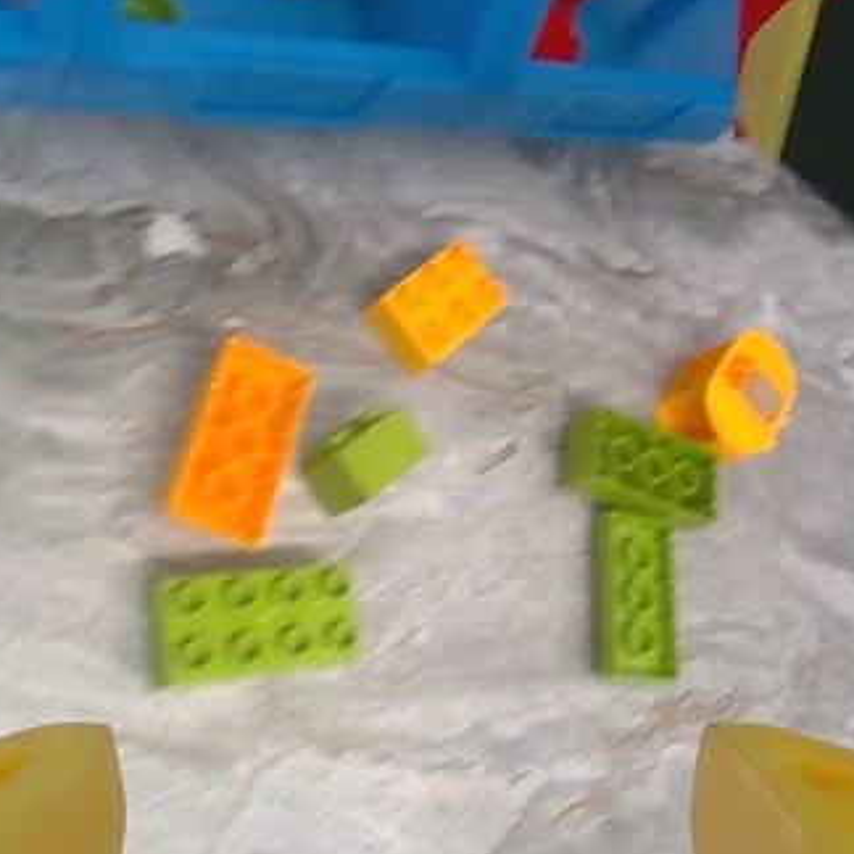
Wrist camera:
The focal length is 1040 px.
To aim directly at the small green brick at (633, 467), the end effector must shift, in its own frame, down.
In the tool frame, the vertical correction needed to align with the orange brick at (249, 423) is 8.0 centimeters down.
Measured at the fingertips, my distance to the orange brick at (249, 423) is 24.5 centimeters.
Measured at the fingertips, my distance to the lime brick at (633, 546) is 33.3 centimeters.
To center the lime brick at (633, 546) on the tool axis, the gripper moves 9.1 centimeters right and 16.1 centimeters down.
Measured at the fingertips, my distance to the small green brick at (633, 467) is 33.1 centimeters.
